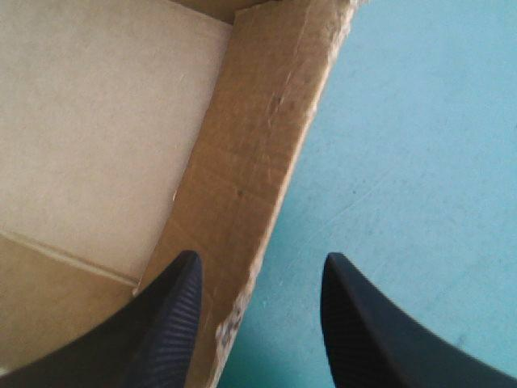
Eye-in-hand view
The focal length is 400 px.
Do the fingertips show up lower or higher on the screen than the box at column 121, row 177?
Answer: lower
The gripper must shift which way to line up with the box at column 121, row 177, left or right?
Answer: left
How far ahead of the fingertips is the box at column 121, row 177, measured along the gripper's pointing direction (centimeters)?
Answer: 13.6
